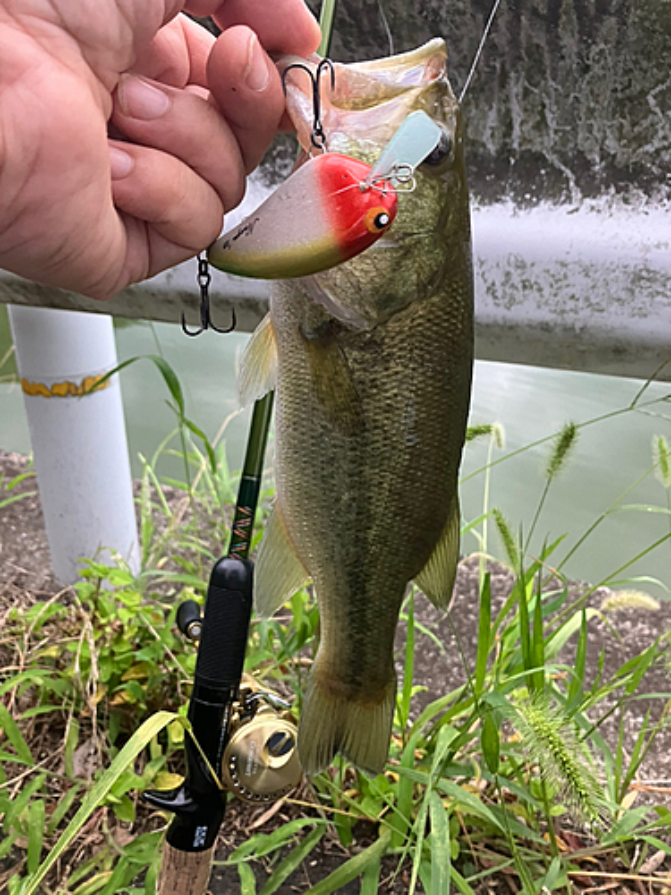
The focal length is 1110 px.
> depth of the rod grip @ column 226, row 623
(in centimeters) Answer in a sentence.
The camera sees the rod grip @ column 226, row 623 at a depth of 49.2 centimeters.
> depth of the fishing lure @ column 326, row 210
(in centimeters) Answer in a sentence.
The camera sees the fishing lure @ column 326, row 210 at a depth of 34.4 centimeters.
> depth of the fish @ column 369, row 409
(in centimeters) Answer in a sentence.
The camera sees the fish @ column 369, row 409 at a depth of 41.8 centimeters.
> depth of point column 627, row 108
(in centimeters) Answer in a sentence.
The camera sees point column 627, row 108 at a depth of 46.9 centimeters.
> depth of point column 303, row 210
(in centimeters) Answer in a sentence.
The camera sees point column 303, row 210 at a depth of 34.6 centimeters.
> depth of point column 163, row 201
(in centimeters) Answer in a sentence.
The camera sees point column 163, row 201 at a depth of 38.6 centimeters.
